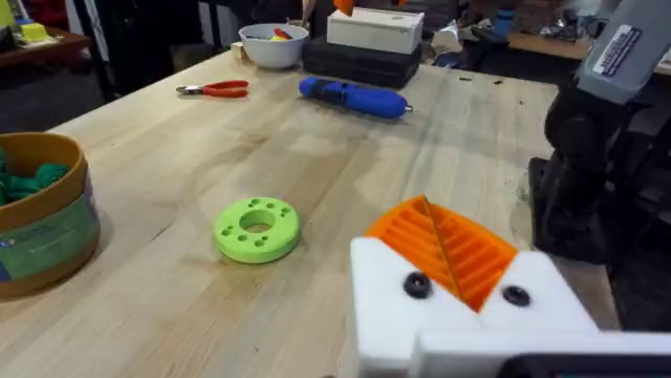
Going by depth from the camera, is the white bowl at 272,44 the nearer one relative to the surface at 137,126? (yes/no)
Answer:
No.
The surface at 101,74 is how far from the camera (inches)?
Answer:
Maybe 95.8 inches.
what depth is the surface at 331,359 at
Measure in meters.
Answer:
I'd say 0.303 meters.
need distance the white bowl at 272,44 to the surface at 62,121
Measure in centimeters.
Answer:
Estimated: 243.0 centimeters.
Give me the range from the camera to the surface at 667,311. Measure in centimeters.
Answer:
130.5 centimeters.
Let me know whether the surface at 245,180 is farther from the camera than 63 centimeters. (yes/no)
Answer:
No.
